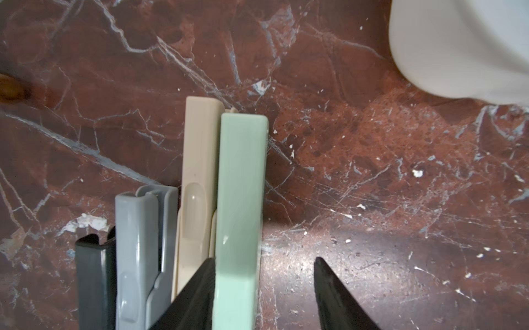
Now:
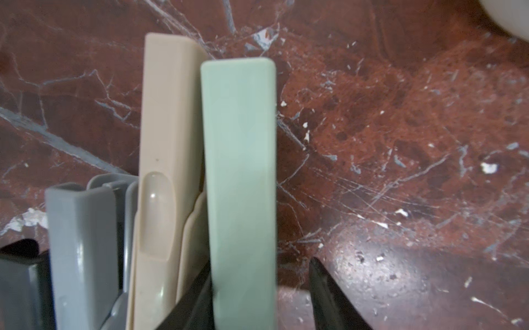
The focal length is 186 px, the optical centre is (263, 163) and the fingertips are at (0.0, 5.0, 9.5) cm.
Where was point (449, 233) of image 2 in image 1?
[395, 220]
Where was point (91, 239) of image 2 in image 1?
[144, 231]
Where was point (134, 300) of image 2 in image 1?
[178, 273]
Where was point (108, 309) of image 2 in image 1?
[152, 283]
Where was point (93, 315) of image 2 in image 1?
[144, 285]
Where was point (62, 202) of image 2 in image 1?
[127, 205]
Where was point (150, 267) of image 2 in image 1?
[190, 248]
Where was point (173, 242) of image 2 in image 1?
[205, 230]
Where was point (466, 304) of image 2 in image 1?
[410, 271]
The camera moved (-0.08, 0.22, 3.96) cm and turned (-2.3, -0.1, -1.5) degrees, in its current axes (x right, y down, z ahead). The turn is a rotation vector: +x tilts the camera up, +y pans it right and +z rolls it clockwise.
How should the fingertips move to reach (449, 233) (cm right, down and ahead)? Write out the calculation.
Same point in image 1: (395, 220)
Lens distortion: small
Corrected for the turn = (395, 220) rotated by (2.3, 0.1, 1.5) degrees = (393, 215)
Parallax in x = 393 - 449 = -56 px
Pixels from centre = 393 - 263 = 130 px
Depth = (focal length · move right - pixels from centre · move ahead) / parallax = (186 · (-0.08) - 130 · 3.96) / (-56) = (-14.88 - 514.8) / (-56) = -529.68 / (-56) = 9.5 cm
Right of the camera ≈ 9.6 cm
Down from the camera ≈ 3.4 cm
From the fingertips = (right, down, depth) - fingertips = (9.6, 3.4, 9.5) - (0.0, 5.0, 9.5) = (9.6, -1.6, 0.0) cm
Between the fingers? no
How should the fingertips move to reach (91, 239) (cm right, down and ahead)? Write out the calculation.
Same point in image 1: (144, 231)
Lens distortion: small
Corrected for the turn = (144, 231) rotated by (2.3, 0.1, 1.5) degrees = (144, 220)
Parallax in x = 144 - 91 = 53 px
Pixels from centre = 144 - 263 = -119 px
Depth = (focal length · move right - pixels from centre · move ahead) / parallax = (186 · (-0.08) - (-119) · 3.96) / 53 = (-14.88 - (-471.24)) / 53 = 456.36 / 53 = 8.6 cm
Right of the camera ≈ -8.0 cm
Down from the camera ≈ 3.3 cm
From the fingertips = (right, down, depth) - fingertips = (-8.0, 3.3, 8.6) - (0.0, 5.0, 9.5) = (-8.0, -1.7, -0.9) cm
Between the fingers? no
